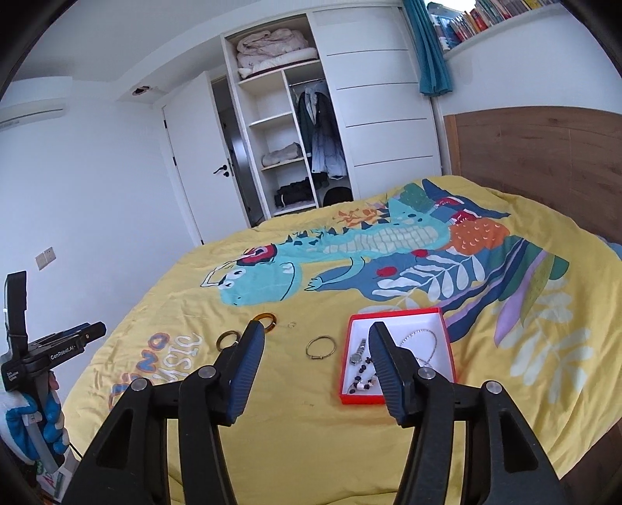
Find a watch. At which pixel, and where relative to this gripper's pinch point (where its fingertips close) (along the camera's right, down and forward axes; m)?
(357, 354), offset (0.084, 0.149, 0.341)

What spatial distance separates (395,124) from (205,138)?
1.65 metres

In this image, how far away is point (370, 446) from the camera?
0.28 meters

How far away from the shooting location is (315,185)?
181.8cm

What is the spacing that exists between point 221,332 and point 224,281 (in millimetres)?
320

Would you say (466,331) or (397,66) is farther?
(397,66)

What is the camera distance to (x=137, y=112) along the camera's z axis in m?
1.60

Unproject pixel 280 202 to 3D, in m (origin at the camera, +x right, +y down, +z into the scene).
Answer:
(-0.303, -0.519, 1.949)

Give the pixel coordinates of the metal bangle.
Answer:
(321, 349)

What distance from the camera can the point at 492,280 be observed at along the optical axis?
0.49 m

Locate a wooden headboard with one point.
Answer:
(544,155)

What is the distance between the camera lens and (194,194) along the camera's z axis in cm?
223.5

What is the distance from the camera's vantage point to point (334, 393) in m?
0.40

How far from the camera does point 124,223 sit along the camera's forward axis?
158.1 cm

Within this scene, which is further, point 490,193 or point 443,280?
point 490,193

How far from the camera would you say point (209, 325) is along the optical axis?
2.219ft

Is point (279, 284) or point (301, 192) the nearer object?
point (279, 284)

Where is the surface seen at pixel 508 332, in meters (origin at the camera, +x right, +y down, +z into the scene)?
(0.400, 0.141, 0.365)

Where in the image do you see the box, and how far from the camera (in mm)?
[362,399], 356 mm

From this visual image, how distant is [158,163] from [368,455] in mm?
2857

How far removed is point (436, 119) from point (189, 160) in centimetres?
230.6
